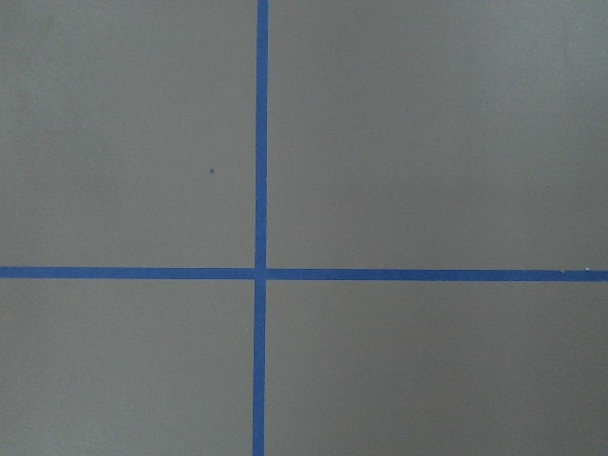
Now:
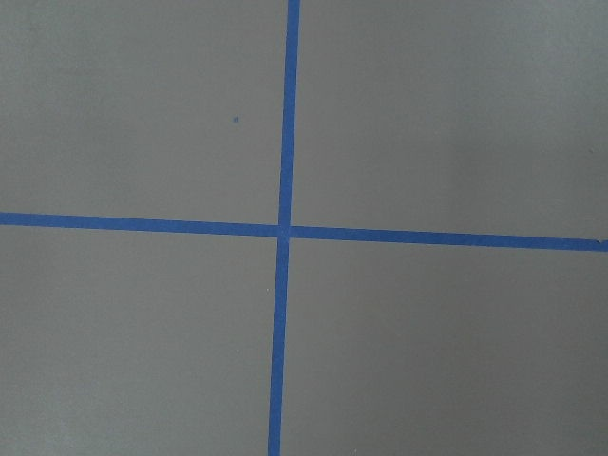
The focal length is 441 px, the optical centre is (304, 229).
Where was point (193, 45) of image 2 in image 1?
[170, 103]
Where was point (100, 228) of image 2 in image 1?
[87, 278]
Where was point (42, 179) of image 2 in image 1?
[32, 233]
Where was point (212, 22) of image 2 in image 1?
[187, 81]
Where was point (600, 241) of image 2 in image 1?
[562, 272]
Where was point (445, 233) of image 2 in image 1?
[413, 269]
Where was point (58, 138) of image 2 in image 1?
[46, 194]
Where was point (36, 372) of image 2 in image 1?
[30, 417]
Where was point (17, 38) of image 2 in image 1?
[6, 103]
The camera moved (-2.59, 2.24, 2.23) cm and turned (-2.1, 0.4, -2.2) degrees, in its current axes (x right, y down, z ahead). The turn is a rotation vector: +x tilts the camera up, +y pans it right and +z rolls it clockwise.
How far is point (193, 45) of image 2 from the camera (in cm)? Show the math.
Match in image 1: (170, 103)
Lens distortion: small
Without the rotation = (170, 103) rotated by (2.1, -0.4, 2.2) degrees = (170, 80)
Shift in y = 80 - 45 = 35 px
Pixels from centre = 80 - 229 = -149 px
Depth = (focal length * move down - pixels from centre * move ahead) / shift = (441 * 2.24 - (-149) * 2.23) / 35 = (987.84 - (-332.27)) / 35 = 1320.11 / 35 = 37.7 cm
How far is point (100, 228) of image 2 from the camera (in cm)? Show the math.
Match in image 1: (87, 278)
Lens distortion: small
Without the rotation = (87, 278) rotated by (2.1, -0.4, 2.2) degrees = (82, 253)
Shift in y = 253 - 228 = 25 px
Pixels from centre = 253 - 229 = 24 px
Depth = (focal length * move down - pixels from centre * move ahead) / shift = (441 * 2.24 - 24 * 2.23) / 25 = (987.84 - 53.52) / 25 = 934.32 / 25 = 37.4 cm
